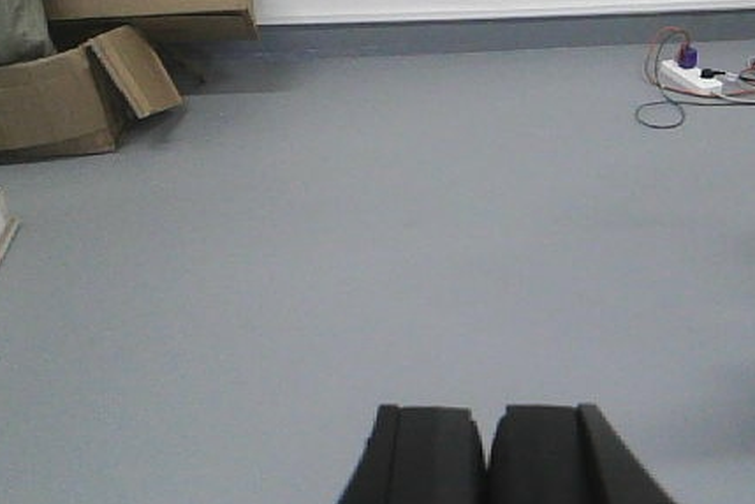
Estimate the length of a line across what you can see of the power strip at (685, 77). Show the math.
Actual size ≈ 18.9 cm
Edge pixels: (659, 70), (720, 88)
Size in the image = √((720 - 659)² + (88 - 70)²) = 64 px
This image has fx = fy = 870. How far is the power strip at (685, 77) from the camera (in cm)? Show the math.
Distance = focal length × actual size / size in the image = 870 × 18.9 / 64 = 256.9 cm
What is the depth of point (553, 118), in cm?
234.7
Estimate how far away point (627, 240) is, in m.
1.852
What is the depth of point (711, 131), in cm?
230.4
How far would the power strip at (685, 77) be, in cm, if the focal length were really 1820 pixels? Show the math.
Distance = focal length × actual size / size in the image = 1820 × 18.9 / 64 = 537.5 cm
